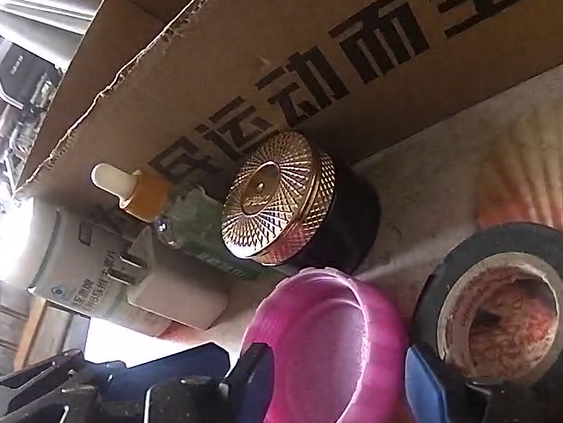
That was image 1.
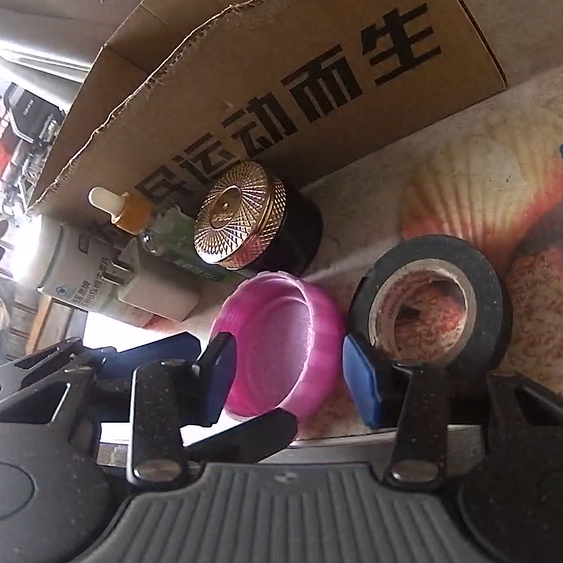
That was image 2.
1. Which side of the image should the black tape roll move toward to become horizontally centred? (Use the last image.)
left
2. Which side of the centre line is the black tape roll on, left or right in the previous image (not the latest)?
right
